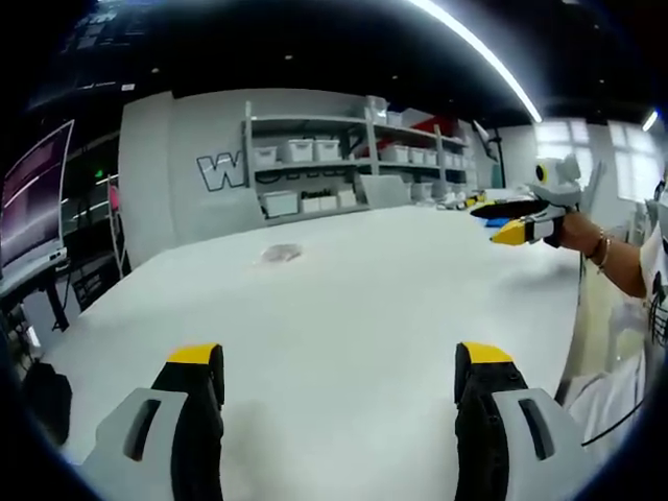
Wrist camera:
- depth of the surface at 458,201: 44.3 inches
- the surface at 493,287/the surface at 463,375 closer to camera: the surface at 463,375
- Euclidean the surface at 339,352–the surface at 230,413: 4.0 inches
